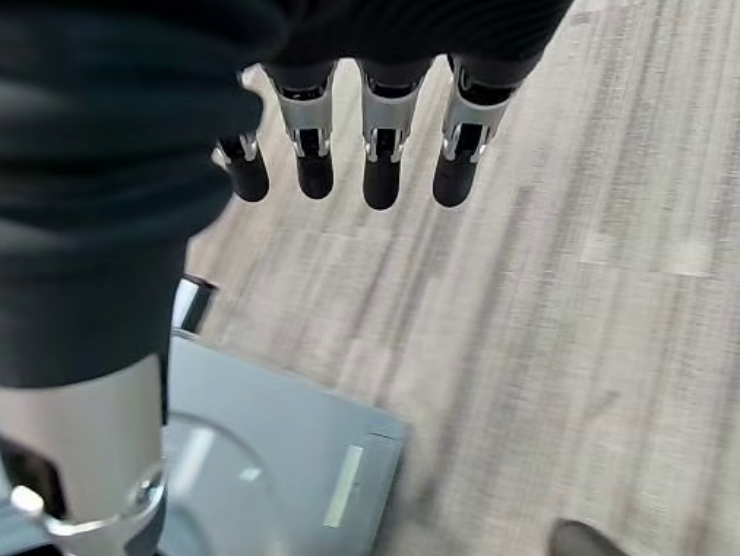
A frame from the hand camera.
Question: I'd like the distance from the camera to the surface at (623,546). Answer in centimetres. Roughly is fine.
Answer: roughly 51cm

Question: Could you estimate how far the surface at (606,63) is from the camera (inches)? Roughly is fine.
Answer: roughly 31in

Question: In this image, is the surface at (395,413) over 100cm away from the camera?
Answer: nope

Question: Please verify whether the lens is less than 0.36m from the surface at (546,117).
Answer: nope

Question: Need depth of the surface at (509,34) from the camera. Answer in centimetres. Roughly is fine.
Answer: roughly 9cm

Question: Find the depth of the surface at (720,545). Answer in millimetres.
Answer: roughly 479mm

